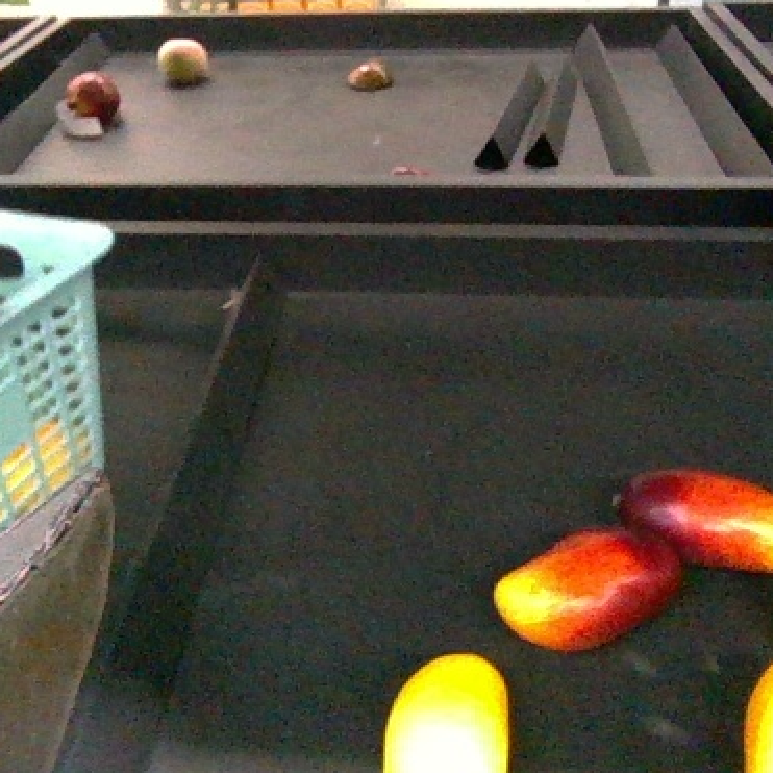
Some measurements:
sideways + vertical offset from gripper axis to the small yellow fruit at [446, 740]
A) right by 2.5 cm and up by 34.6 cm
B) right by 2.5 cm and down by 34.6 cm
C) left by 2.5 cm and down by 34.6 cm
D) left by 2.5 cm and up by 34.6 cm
B) right by 2.5 cm and down by 34.6 cm
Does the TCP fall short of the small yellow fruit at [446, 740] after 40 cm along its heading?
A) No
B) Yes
A) No
